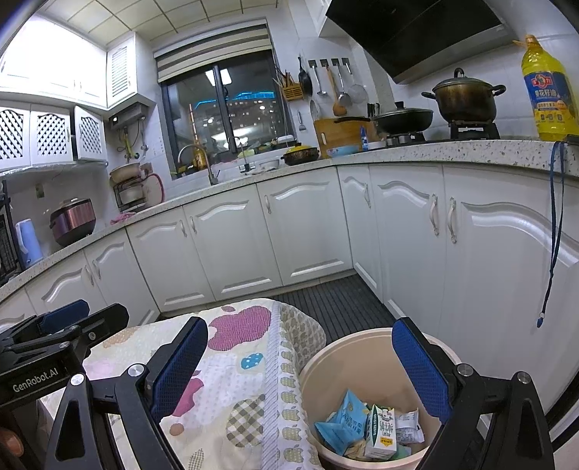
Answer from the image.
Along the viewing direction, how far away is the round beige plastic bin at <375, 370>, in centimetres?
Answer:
Its depth is about 39.1 cm.
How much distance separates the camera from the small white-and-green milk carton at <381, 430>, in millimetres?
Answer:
294 mm from the camera.
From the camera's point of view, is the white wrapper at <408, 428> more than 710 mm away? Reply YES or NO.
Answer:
NO
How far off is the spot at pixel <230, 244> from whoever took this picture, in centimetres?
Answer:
That's 139.4 cm.
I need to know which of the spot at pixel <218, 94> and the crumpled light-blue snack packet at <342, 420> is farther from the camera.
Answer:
My answer is the spot at pixel <218, 94>.
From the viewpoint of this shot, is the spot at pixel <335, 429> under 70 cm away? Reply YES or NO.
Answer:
YES
